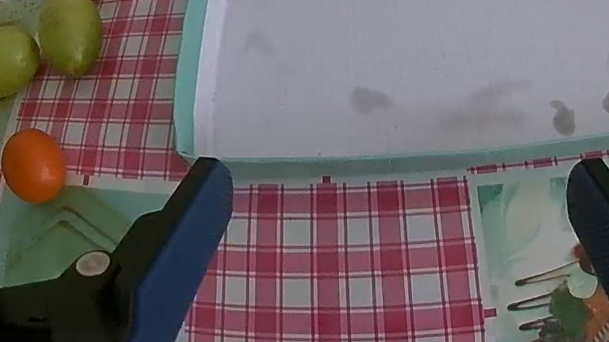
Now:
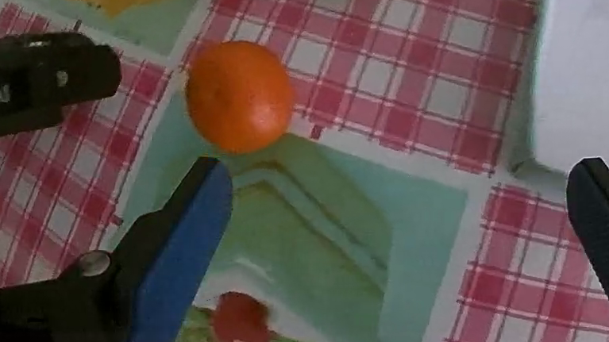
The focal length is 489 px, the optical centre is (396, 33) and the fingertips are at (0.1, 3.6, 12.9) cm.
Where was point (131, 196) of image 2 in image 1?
out of view
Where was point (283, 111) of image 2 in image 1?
[53, 166]
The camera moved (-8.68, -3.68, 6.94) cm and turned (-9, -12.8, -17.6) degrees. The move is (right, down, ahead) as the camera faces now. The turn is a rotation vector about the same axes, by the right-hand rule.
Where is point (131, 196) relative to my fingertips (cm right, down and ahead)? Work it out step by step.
In image 1: out of view, so can't triangulate
Depth ≈ 15.0 cm
Right of the camera ≈ -9.5 cm
Down from the camera ≈ 5.9 cm
Offset = (right, down, depth) - fingertips = (-9.5, 5.9, 15.0) - (0.1, 3.6, 12.9) = (-9.6, 2.3, 2.1) cm
Between the fingers? no
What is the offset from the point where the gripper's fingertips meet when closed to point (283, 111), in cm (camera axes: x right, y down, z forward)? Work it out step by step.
In image 1: (53, 166)
Lens distortion: large, but it mostly cancels out here
Corrected for the turn = (53, 166) rotated by (9, 12.8, 17.6) degrees = (189, -3)
Shift in y = -3 - 111 = -114 px
Pixels from centre = -3 - 33 = -36 px
Depth = (focal length · move down - pixels from centre · move ahead) / shift = (489 · (-3.68) - (-36) · 6.94) / (-114) = (-1799.52 - (-249.84)) / (-114) = -1549.68 / (-114) = 13.6 cm
Right of the camera = (x - centre x) · depth / focal length = (283 - 396) · 13.6 / 489 = -3.1 cm
Down from the camera = (y - centre y) · depth / focal length = (111 - 33) · 13.6 / 489 = 2.2 cm
Offset = (right, down, depth) - fingertips = (-3.1, 2.2, 13.6) - (0.1, 3.6, 12.9) = (-3.2, -1.4, 0.7) cm
Between the fingers? maybe
